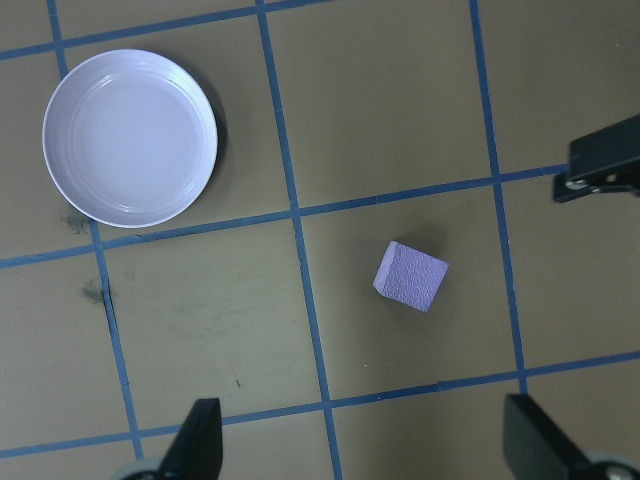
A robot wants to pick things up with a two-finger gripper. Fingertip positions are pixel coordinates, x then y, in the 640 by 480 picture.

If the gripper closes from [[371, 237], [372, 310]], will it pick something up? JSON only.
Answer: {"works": false, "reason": "slips"}

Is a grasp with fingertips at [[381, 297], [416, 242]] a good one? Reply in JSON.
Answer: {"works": true}

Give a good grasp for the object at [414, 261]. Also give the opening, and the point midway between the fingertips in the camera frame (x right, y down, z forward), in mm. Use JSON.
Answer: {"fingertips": [[375, 261], [441, 286]], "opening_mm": 80, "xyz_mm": [93, 42, 520]}

